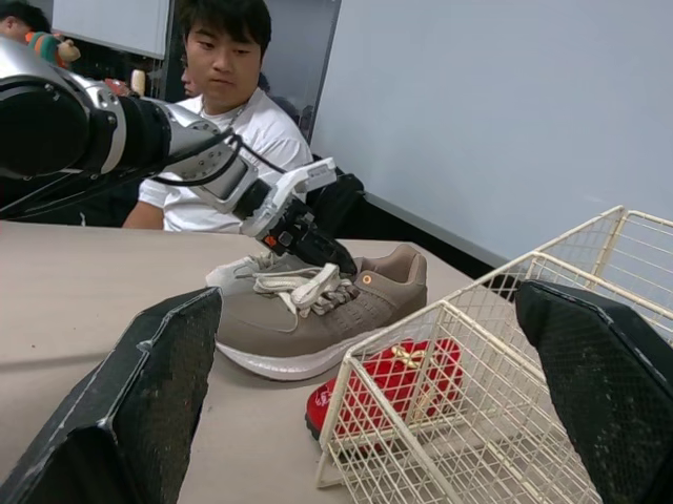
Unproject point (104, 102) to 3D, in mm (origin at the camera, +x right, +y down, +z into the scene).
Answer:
(-156, -103, 273)

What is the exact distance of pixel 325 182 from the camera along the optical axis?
1.428 feet

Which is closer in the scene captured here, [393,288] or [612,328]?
[612,328]

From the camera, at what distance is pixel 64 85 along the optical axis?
0.793 ft

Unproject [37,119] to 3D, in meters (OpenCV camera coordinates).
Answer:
(-0.169, -0.077, 0.230)

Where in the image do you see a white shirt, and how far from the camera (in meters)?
[184, 214], 0.864 meters

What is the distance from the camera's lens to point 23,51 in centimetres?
23.7

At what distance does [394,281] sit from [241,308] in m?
0.156

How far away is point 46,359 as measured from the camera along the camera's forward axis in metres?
0.330

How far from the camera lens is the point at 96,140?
268 mm

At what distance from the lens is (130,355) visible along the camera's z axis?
65 mm

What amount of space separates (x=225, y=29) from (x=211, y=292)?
85.3 cm

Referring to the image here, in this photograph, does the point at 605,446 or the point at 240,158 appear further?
the point at 240,158

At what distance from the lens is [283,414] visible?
339 mm

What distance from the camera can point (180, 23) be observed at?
0.811m

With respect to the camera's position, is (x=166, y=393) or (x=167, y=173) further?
(x=167, y=173)

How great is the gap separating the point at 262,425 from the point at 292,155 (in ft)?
2.182

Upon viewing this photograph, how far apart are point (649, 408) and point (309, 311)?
316 millimetres
